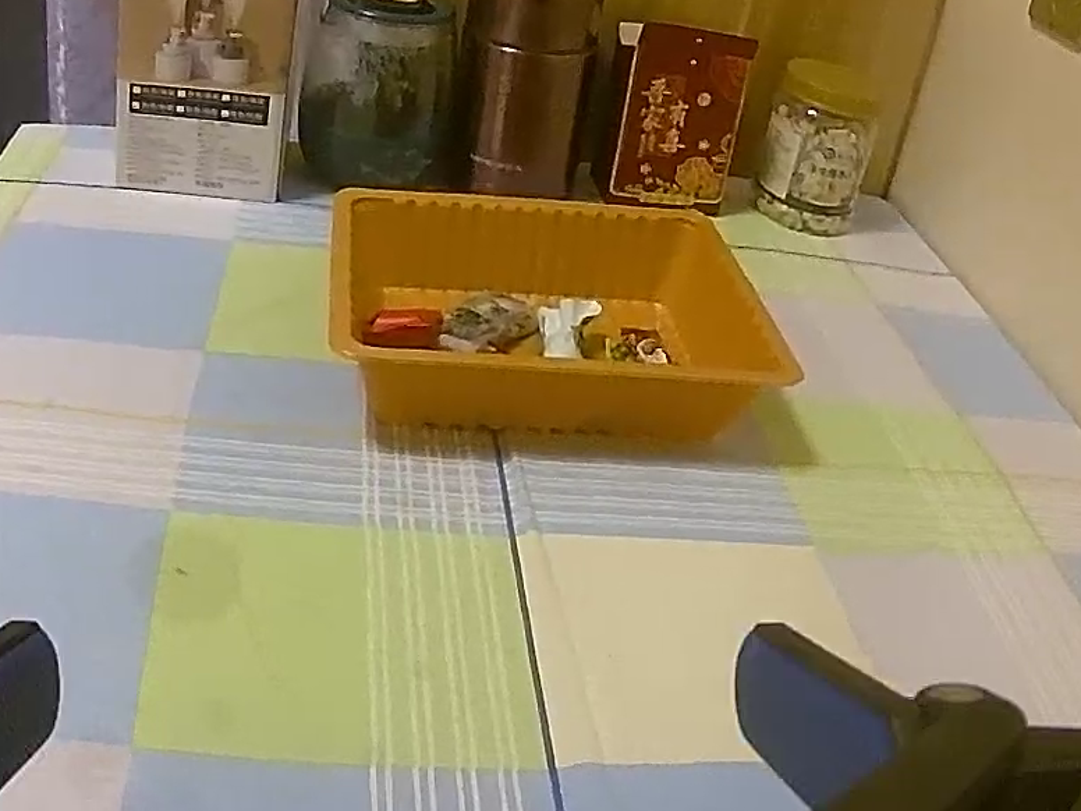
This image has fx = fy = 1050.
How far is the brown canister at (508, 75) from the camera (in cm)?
86.0
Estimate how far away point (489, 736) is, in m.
0.433
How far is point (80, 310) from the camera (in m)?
0.668
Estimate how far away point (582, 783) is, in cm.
41.5
